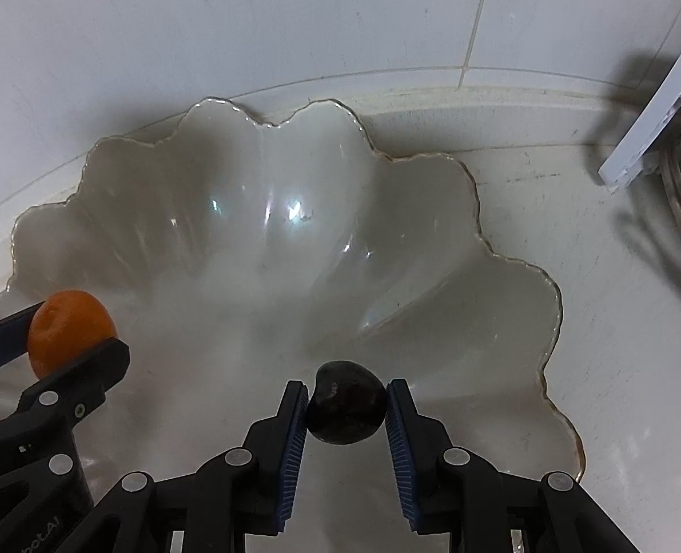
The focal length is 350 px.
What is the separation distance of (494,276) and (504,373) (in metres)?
0.038

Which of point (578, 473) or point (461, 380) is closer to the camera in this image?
point (578, 473)

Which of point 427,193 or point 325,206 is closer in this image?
point 427,193

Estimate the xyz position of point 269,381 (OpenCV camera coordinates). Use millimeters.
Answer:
(-35, 51, 165)

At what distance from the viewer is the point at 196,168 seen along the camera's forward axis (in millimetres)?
167

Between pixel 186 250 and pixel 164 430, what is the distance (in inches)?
3.90

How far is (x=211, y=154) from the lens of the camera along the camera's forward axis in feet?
0.539

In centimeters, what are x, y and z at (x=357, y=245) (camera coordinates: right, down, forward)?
(0.8, -1.5, 16.7)

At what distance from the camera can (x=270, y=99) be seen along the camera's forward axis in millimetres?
178

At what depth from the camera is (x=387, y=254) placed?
6.28 inches

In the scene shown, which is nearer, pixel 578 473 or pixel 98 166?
pixel 578 473

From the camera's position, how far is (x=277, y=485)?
0.071 m

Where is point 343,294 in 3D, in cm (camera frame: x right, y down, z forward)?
(0.1, 0.9, 17.4)

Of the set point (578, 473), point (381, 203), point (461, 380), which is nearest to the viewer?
point (578, 473)

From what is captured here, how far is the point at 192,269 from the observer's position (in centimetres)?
18.6

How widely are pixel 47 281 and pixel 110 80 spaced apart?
0.114 m

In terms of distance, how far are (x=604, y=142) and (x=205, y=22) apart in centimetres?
32.4

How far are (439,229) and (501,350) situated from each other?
5.5 cm

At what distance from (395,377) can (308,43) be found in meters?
0.171

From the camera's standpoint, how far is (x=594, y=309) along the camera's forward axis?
0.601 feet

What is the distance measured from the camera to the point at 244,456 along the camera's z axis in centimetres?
7.6

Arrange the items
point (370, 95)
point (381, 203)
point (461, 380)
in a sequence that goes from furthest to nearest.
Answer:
1. point (370, 95)
2. point (381, 203)
3. point (461, 380)

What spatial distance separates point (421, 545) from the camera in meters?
0.132
